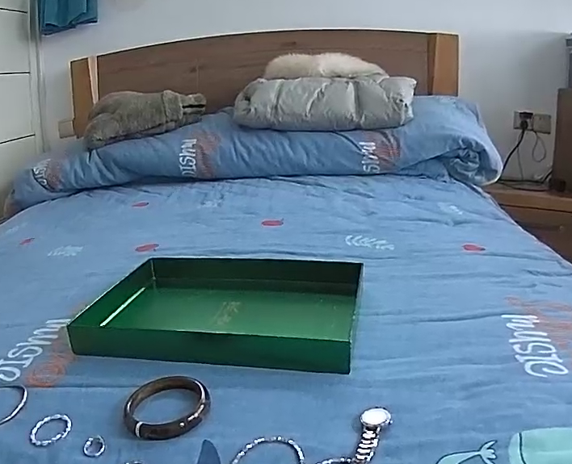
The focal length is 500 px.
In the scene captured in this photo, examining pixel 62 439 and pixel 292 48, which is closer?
pixel 62 439

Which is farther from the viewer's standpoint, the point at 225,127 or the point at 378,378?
the point at 225,127

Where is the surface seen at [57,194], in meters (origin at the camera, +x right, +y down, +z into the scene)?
(-0.754, -0.161, 1.541)

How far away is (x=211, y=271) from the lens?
0.676 meters

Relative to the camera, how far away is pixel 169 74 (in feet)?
6.410

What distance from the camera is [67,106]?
207.3 centimetres

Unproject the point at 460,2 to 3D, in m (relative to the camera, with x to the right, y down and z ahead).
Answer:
(0.677, -0.996, 1.813)

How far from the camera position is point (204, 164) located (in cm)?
151.3

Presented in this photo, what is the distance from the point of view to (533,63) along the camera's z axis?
6.044ft

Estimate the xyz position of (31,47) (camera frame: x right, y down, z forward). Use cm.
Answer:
(-114.2, -92.4, 196.9)

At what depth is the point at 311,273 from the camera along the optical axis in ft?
2.128

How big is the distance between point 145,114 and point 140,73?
1.686ft

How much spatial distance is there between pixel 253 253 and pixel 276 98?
32.37 inches

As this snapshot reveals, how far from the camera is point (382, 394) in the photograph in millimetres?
406

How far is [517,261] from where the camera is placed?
77.0 centimetres

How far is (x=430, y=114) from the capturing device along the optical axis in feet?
5.116

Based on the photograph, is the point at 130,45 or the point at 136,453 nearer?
the point at 136,453

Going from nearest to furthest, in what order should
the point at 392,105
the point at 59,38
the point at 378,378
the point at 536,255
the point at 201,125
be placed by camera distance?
the point at 378,378 → the point at 536,255 → the point at 392,105 → the point at 201,125 → the point at 59,38

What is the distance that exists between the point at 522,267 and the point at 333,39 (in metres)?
1.409

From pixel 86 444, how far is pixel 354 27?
1.886 metres

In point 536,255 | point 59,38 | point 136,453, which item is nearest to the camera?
point 136,453

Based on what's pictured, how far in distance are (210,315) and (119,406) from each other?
0.602 ft

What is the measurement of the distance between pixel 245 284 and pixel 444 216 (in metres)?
0.584
